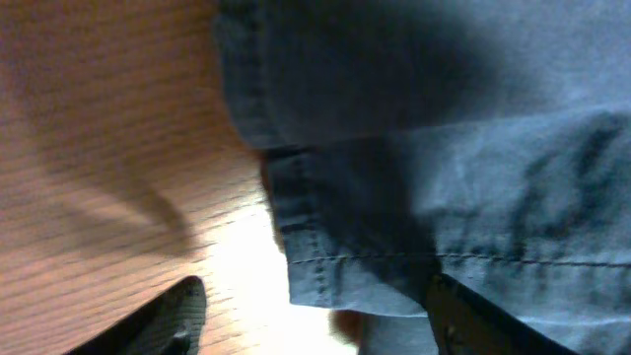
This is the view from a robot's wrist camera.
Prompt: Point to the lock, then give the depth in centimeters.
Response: This photo doesn't show any lock.

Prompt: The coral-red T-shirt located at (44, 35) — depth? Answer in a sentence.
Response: I don't see any coral-red T-shirt in this image.

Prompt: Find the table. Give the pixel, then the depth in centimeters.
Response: (108, 148), 9.0 cm

